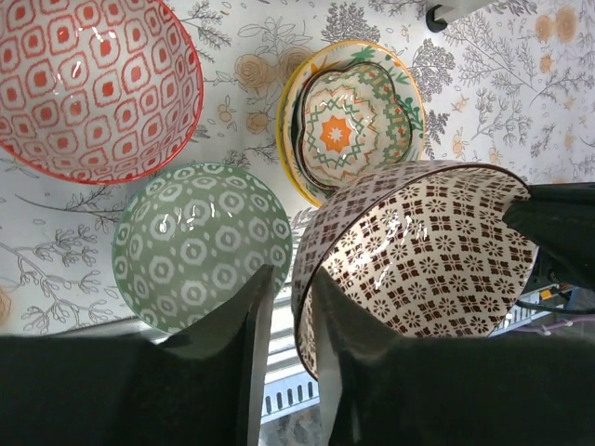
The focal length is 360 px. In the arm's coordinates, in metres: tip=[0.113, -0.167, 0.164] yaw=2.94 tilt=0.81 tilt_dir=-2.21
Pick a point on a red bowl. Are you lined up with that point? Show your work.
Red bowl: at (94, 84)
Where the gripper would land if lowered vertically: (217, 224)
Offset right in the picture ≈ -0.078 m
Offset up in the picture ≈ 0.098 m
Picture right, in the arm's axes = (cos(yaw), sin(yaw)) = (cos(2.94), sin(2.94)) = (-0.980, 0.200)
Picture up, in the arm's axes = (-sin(yaw), cos(yaw)) = (-0.200, -0.980)
Move = offset right × picture right + offset up × picture up = -0.078 × (-0.980, 0.200) + 0.098 × (-0.200, -0.980) = (0.057, -0.112) m
Target = tip + move = (0.113, -0.167) + (0.057, -0.112) = (0.170, -0.279) m
Length of the move = √(0.057² + (-0.112)²) = 0.126 m
Lined up (within 0.02 m)? 0.126 ≥ 0.02, so no
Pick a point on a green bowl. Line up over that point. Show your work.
Green bowl: at (200, 242)
Where the gripper would land if lowered vertically: (217, 224)
Offset right in the picture ≈ -0.012 m
Offset up in the picture ≈ -0.014 m
Picture right, in the arm's axes = (cos(yaw), sin(yaw)) = (cos(2.94), sin(2.94)) = (-0.980, 0.200)
Picture up, in the arm's axes = (-sin(yaw), cos(yaw)) = (-0.200, -0.980)
Move = offset right × picture right + offset up × picture up = -0.012 × (-0.980, 0.200) + (-0.014) × (-0.200, -0.980) = (0.015, 0.011) m
Target = tip + move = (0.113, -0.167) + (0.015, 0.011) = (0.128, -0.156) m
Length of the move = √(0.015² + 0.011²) = 0.019 m
Already lined up (within 0.02 m)? 0.019 < 0.02, so yes
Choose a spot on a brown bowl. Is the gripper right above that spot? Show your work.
Brown bowl: at (418, 252)
Where the gripper would land if lowered vertically: (217, 224)
Offset right in the picture ≈ 0.080 m
Offset up in the picture ≈ -0.001 m
Picture right, in the arm's axes = (cos(yaw), sin(yaw)) = (cos(2.94), sin(2.94)) = (-0.980, 0.200)
Picture up, in the arm's axes = (-sin(yaw), cos(yaw)) = (-0.200, -0.980)
Move = offset right × picture right + offset up × picture up = 0.080 × (-0.980, 0.200) + (-0.001) × (-0.200, -0.980) = (-0.078, 0.017) m
Target = tip + move = (0.113, -0.167) + (-0.078, 0.017) = (0.035, -0.150) m
Length of the move = √((-0.078)² + 0.017²) = 0.080 m
Lined up (within 0.02 m)? 0.080 ≥ 0.02, so no
